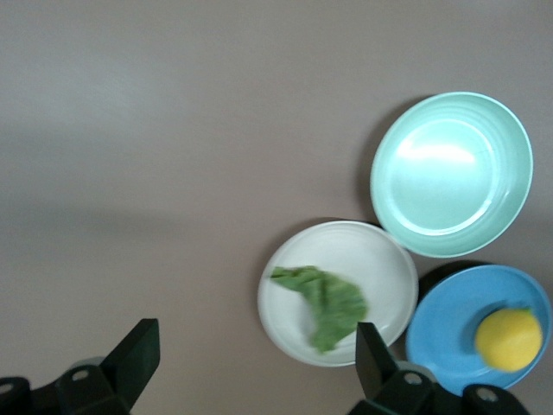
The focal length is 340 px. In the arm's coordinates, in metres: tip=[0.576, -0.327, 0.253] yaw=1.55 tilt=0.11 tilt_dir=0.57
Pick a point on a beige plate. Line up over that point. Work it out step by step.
Beige plate: pixel (384, 268)
Spot straight below the gripper: (257, 223)
Offset right in the image ≈ 0.160 m
Offset up in the image ≈ -0.063 m
Image right, in the arm's axes = (cos(yaw), sin(yaw)) = (cos(1.55), sin(1.55)) = (0.021, 1.000)
Image up, in the arm's axes = (-sin(yaw), cos(yaw)) = (-1.000, 0.021)
Move = offset right · image right + offset up · image up = 0.160 · (0.021, 1.000) + (-0.063) · (-1.000, 0.021) = (0.066, 0.159) m
Goal = tip + move = (0.576, -0.327) + (0.066, 0.159) = (0.642, -0.168) m
Distance to move = √(0.066² + 0.159²) = 0.172 m
Lined up before the move (within 0.02 m)? 0.172 ≥ 0.02, so no
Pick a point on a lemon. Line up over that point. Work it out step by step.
Lemon: pixel (510, 338)
Spot straight below the gripper: (257, 223)
Offset right in the image ≈ 0.310 m
Offset up in the image ≈ -0.146 m
Image right, in the arm's axes = (cos(yaw), sin(yaw)) = (cos(1.55), sin(1.55)) = (0.021, 1.000)
Image up, in the arm's axes = (-sin(yaw), cos(yaw)) = (-1.000, 0.021)
Move = offset right · image right + offset up · image up = 0.310 · (0.021, 1.000) + (-0.146) · (-1.000, 0.021) = (0.153, 0.307) m
Goal = tip + move = (0.576, -0.327) + (0.153, 0.307) = (0.729, -0.020) m
Distance to move = √(0.153² + 0.307²) = 0.343 m
Lined up before the move (within 0.02 m)? 0.343 ≥ 0.02, so no
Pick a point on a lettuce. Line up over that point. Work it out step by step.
Lettuce: pixel (324, 303)
Spot straight below the gripper: (257, 223)
Offset right in the image ≈ 0.082 m
Offset up in the image ≈ -0.105 m
Image right, in the arm's axes = (cos(yaw), sin(yaw)) = (cos(1.55), sin(1.55)) = (0.021, 1.000)
Image up, in the arm's axes = (-sin(yaw), cos(yaw)) = (-1.000, 0.021)
Move = offset right · image right + offset up · image up = 0.082 · (0.021, 1.000) + (-0.105) · (-1.000, 0.021) = (0.107, 0.080) m
Goal = tip + move = (0.576, -0.327) + (0.107, 0.080) = (0.683, -0.247) m
Distance to move = √(0.107² + 0.080²) = 0.134 m
Lined up before the move (within 0.02 m)? 0.134 ≥ 0.02, so no
